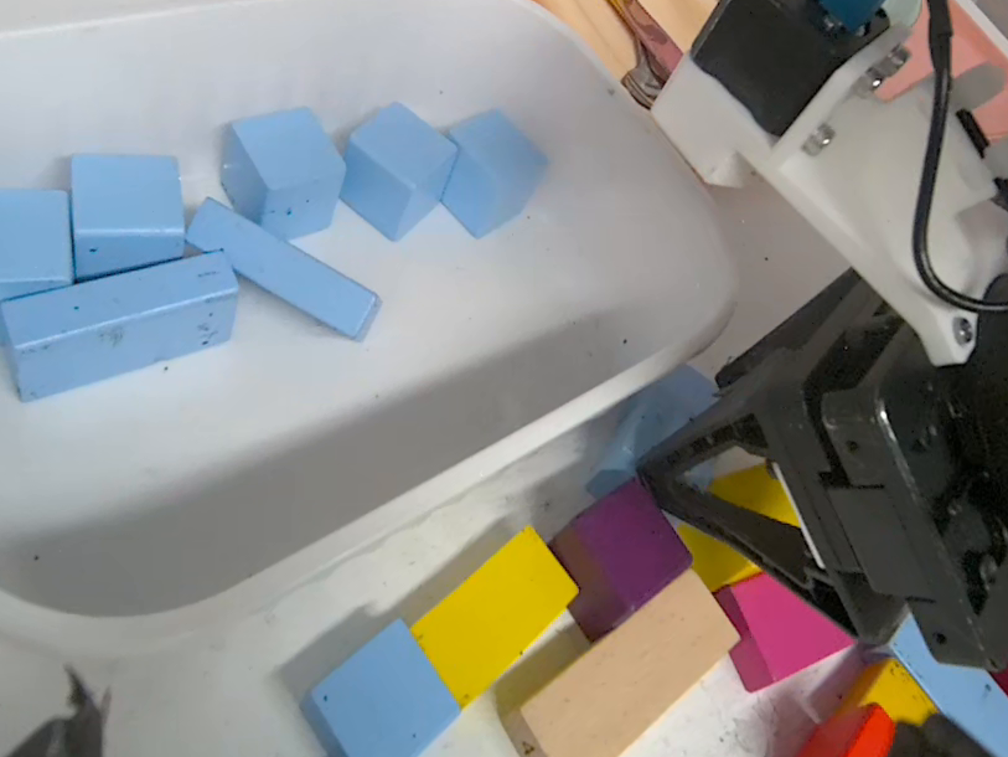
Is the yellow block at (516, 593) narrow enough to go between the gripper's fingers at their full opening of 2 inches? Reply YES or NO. YES.
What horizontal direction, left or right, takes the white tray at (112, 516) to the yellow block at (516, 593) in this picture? Right.
